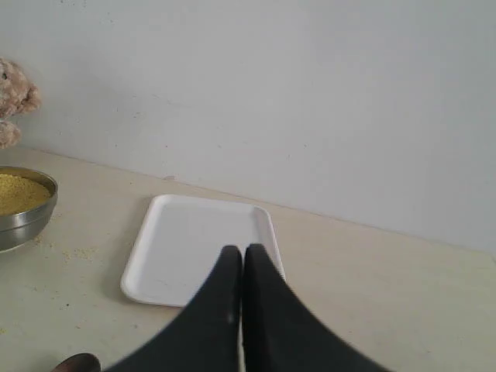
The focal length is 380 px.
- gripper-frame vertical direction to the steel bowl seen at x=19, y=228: down
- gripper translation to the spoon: left: 0.136 m, down: 0.186 m, forward: 0.143 m
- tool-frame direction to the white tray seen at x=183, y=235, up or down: down
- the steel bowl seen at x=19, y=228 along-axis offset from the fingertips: 0.284 m
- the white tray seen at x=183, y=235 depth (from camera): 0.552 m
